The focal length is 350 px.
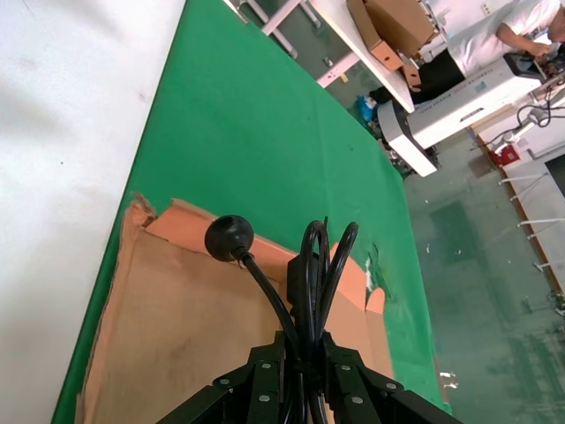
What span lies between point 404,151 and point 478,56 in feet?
2.80

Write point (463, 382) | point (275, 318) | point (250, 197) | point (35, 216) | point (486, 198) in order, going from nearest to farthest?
point (35, 216) < point (275, 318) < point (250, 197) < point (463, 382) < point (486, 198)

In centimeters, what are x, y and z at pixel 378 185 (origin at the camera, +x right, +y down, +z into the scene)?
(20.3, -6.3, 75.0)

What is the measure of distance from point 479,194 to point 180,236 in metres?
6.05

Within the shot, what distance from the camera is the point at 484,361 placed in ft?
9.88

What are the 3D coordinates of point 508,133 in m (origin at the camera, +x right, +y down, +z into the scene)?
(1.713, -0.617, 2.623)

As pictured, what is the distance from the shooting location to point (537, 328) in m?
4.57

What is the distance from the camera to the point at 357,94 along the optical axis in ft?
10.73

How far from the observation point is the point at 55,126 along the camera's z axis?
285 millimetres

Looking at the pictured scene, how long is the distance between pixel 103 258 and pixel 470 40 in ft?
10.04

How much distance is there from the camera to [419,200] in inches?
139.05

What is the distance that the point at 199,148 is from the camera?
395 mm

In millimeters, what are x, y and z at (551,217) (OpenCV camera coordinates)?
(4505, 58, 5770)

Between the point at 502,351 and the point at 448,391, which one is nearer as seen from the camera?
the point at 448,391

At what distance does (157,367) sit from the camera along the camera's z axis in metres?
0.26

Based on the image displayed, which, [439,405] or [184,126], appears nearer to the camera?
[184,126]

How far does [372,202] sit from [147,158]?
472 mm

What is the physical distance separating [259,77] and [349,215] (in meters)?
0.28

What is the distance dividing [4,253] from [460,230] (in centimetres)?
448.4

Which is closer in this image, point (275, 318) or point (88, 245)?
point (88, 245)

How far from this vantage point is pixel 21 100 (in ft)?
0.90

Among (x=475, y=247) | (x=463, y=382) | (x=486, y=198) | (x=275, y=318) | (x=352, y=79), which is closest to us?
(x=275, y=318)

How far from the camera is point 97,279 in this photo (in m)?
0.26
